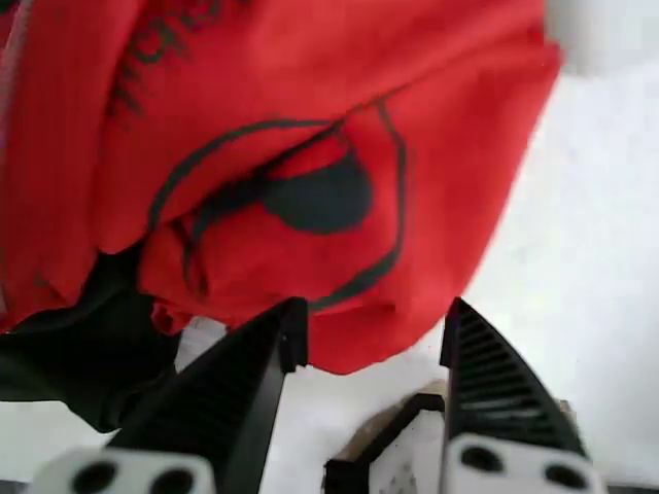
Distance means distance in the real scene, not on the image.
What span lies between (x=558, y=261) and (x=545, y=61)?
0.285 ft

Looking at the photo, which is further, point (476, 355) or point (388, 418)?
point (388, 418)

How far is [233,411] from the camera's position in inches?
3.54

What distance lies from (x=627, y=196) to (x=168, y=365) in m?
0.213

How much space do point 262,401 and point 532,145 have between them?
0.498ft

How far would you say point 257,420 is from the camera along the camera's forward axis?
3.82 inches

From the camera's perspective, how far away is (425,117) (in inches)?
7.14

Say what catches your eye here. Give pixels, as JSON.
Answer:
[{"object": "red shirt", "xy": [309, 165]}]

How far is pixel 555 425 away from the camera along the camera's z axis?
83mm

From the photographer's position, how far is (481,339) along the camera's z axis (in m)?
0.107

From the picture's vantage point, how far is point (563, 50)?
17.4cm

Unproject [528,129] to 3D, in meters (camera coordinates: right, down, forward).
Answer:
(0.081, -0.043, 0.182)

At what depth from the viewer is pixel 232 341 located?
111 mm

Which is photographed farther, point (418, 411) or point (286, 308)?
point (418, 411)

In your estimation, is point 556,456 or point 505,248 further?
point 505,248

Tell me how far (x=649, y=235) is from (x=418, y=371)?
119mm

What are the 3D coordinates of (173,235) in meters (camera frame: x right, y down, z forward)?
(-0.054, -0.002, 0.176)

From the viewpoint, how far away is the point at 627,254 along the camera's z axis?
209 mm
